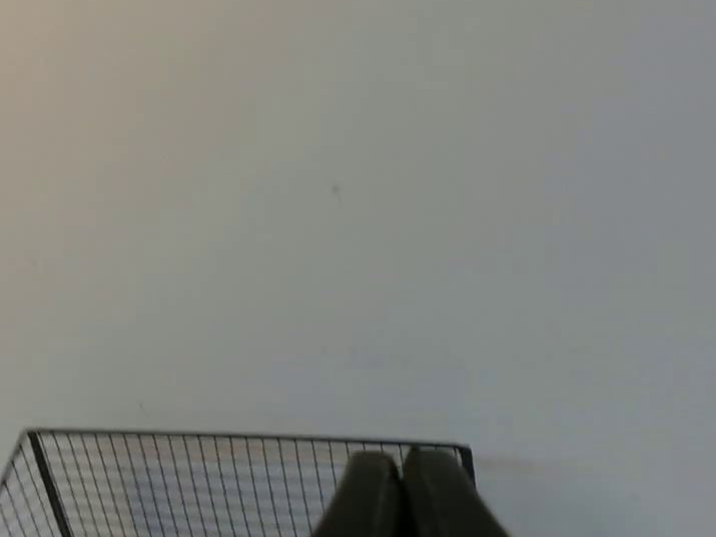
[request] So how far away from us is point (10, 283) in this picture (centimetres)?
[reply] The camera is 67.9 cm from point (10, 283).
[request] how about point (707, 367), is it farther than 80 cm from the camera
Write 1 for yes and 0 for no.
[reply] 0
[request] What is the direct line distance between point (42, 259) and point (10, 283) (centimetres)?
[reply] About 3.8 cm, straight-line.
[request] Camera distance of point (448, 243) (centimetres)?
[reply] Point (448, 243) sits about 57.3 cm away.
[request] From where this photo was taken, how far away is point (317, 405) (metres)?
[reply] That's 0.664 m.
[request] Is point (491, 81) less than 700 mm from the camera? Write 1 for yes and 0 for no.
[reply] 1
